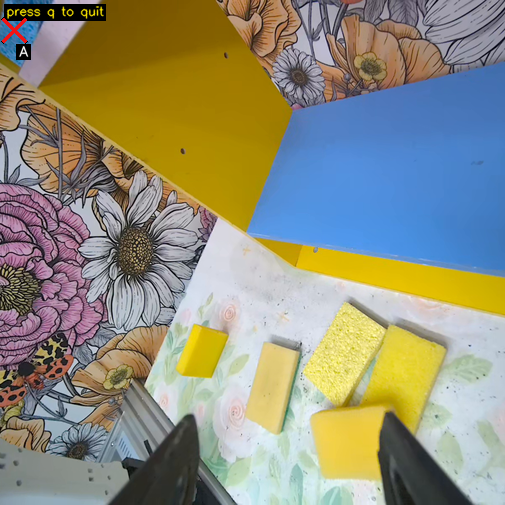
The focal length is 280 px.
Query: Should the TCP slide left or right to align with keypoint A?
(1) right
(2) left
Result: 2
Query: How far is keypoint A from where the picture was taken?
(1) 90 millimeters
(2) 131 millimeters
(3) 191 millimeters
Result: 3
